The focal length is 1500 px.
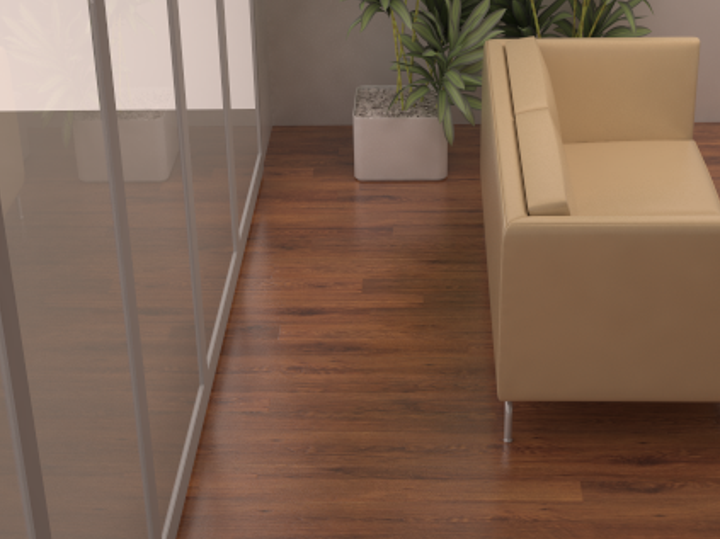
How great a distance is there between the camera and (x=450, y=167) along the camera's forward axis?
23.1 feet

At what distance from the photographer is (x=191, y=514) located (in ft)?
15.2

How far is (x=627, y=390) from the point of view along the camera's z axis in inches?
191

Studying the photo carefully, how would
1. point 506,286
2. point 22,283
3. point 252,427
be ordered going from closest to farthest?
point 22,283
point 506,286
point 252,427

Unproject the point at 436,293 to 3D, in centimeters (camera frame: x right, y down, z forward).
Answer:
(30, 10, 592)

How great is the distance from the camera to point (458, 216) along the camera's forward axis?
6.55 metres

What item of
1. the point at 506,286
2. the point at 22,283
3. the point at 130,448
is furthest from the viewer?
the point at 506,286

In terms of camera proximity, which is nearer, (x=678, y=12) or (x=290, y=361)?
(x=290, y=361)

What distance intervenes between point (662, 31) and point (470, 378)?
2.66m

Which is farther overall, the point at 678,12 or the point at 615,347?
the point at 678,12

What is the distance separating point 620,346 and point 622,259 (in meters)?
0.31

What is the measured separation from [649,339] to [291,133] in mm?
3094

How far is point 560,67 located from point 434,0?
36.6 inches

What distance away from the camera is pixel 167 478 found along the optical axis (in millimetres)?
4400

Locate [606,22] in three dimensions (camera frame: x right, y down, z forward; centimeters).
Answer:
(113, -113, 698)

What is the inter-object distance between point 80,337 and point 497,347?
186 cm

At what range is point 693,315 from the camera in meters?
4.72

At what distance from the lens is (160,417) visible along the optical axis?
4.29 meters

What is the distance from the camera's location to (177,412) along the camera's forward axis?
181 inches

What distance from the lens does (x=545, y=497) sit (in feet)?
15.4

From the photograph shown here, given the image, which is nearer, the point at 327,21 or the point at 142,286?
the point at 142,286

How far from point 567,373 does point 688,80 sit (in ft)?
6.01

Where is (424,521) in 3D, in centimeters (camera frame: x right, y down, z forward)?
(20, 77, 459)
